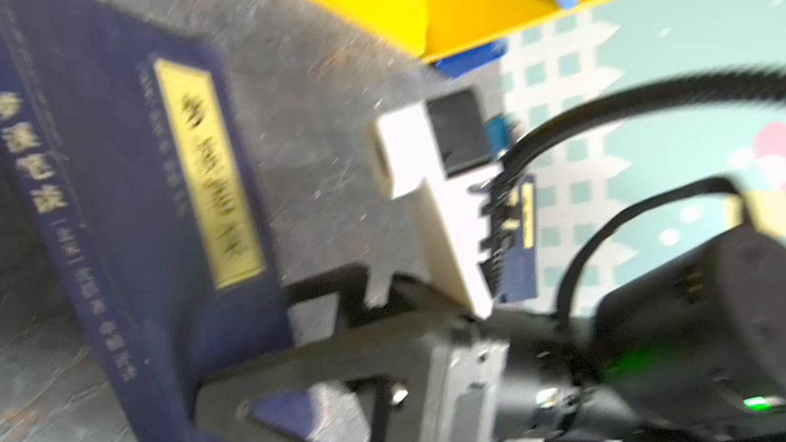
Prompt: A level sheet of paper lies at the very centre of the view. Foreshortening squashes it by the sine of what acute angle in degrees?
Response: ~31 degrees

